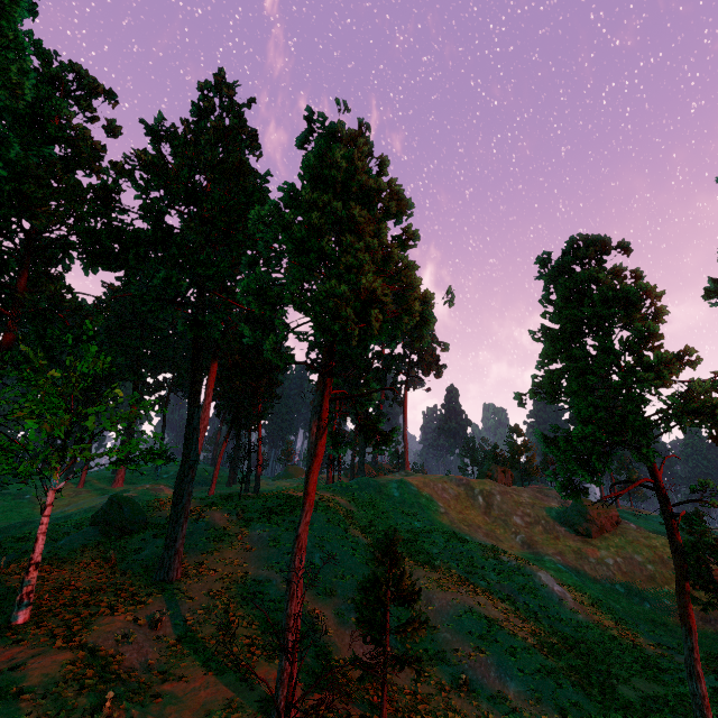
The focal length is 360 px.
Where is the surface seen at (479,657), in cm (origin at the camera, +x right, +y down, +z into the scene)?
(644, 1595, 1916)

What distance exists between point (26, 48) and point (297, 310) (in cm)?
1368

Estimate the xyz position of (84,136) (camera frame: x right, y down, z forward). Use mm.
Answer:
(-19149, -15547, 25062)

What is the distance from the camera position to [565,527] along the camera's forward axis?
39844 millimetres

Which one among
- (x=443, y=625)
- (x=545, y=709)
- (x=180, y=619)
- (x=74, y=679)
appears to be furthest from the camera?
(x=443, y=625)

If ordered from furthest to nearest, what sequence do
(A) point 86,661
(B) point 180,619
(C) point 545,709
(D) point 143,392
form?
(D) point 143,392, (C) point 545,709, (B) point 180,619, (A) point 86,661

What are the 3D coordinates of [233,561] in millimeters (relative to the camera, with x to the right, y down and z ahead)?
(-7241, 11722, 20781)

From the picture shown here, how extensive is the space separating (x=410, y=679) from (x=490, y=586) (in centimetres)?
1234

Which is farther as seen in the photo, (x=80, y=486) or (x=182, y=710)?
(x=80, y=486)

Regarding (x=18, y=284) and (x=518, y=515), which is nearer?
(x=18, y=284)

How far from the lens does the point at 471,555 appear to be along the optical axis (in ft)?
101

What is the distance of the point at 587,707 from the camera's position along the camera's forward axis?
58.2ft

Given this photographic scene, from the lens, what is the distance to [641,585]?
3189 centimetres

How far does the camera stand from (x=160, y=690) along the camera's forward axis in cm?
1216

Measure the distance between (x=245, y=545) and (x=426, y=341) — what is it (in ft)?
56.8

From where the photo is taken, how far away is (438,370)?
184 feet

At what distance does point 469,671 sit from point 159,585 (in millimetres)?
16279

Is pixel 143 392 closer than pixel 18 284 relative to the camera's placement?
No

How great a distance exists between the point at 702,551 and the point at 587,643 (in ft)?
38.2

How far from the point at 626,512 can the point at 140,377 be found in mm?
76164

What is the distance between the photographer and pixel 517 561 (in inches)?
1210

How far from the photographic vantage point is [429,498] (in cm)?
4084

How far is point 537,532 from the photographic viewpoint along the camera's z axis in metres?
39.1
